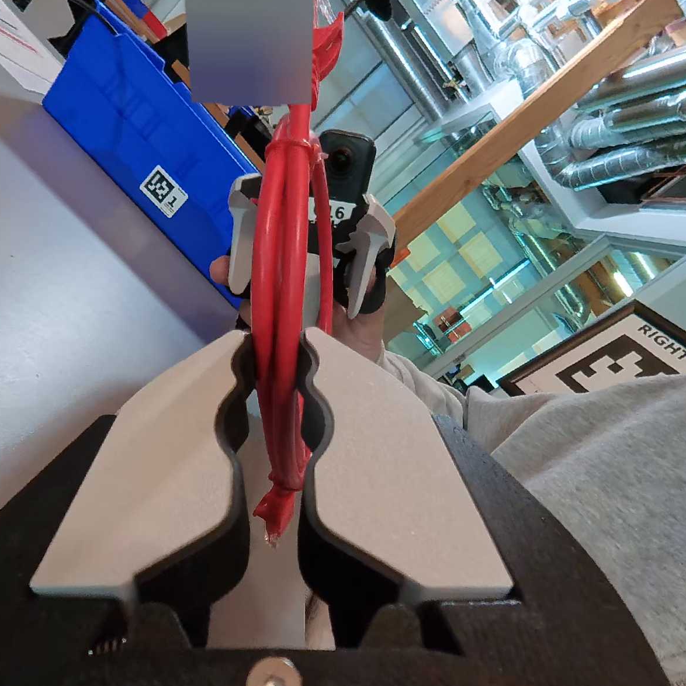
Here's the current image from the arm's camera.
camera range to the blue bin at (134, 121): 42.2 centimetres
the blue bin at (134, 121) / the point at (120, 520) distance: 45.3 centimetres
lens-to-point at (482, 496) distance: 7.9 centimetres
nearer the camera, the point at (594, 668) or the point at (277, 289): the point at (594, 668)
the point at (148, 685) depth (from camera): 4.6 centimetres
